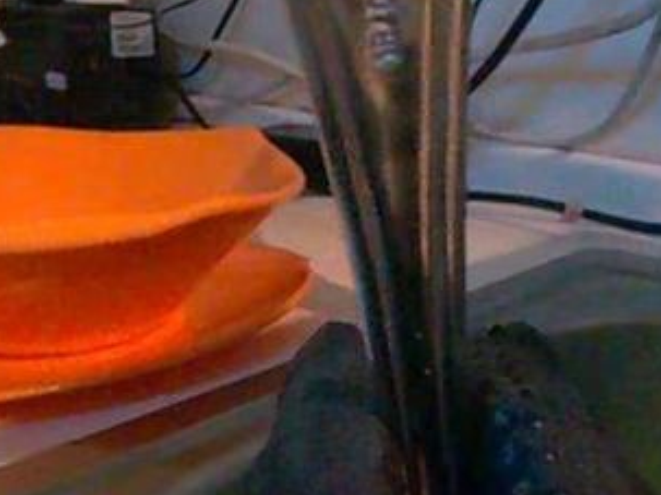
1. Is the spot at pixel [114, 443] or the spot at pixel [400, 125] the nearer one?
I'd say the spot at pixel [400, 125].
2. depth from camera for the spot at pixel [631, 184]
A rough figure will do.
Looks like 19 inches.
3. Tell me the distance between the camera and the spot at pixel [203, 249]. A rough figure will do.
Its depth is about 11 inches.
